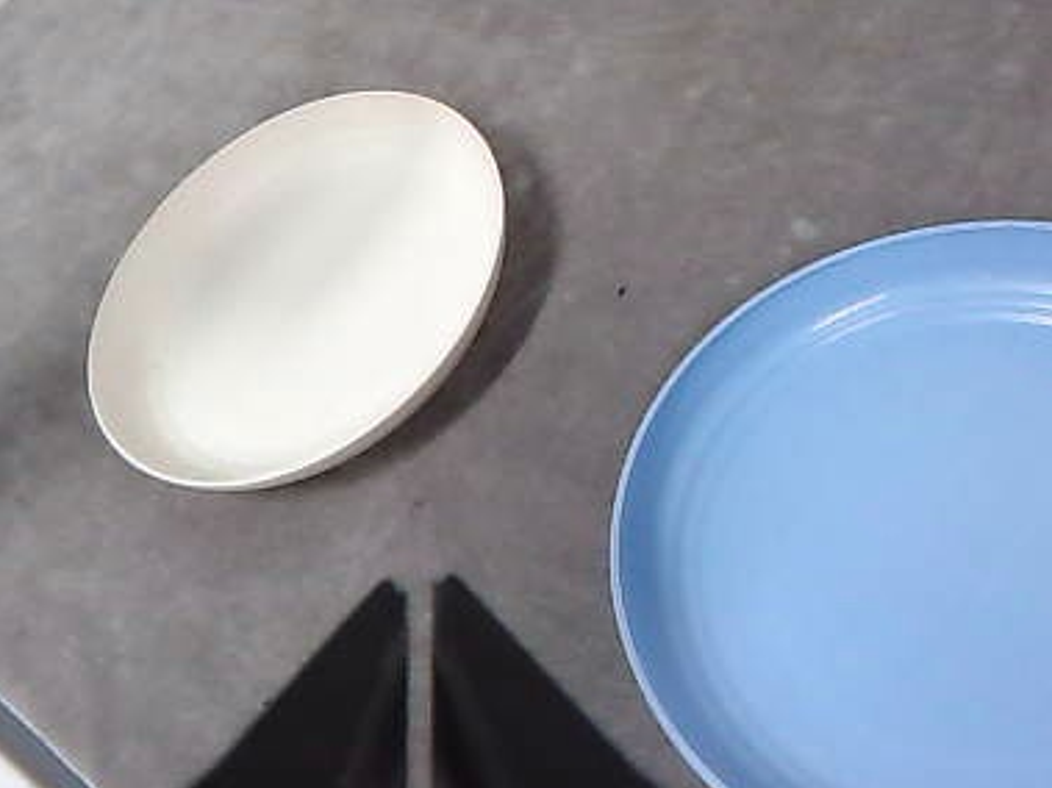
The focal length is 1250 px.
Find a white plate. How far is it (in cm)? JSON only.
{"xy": [295, 298], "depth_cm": 54.2}
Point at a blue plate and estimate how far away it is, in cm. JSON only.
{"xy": [950, 503], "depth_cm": 36.2}
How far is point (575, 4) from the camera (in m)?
0.57
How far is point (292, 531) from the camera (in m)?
0.47
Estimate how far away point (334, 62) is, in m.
0.63
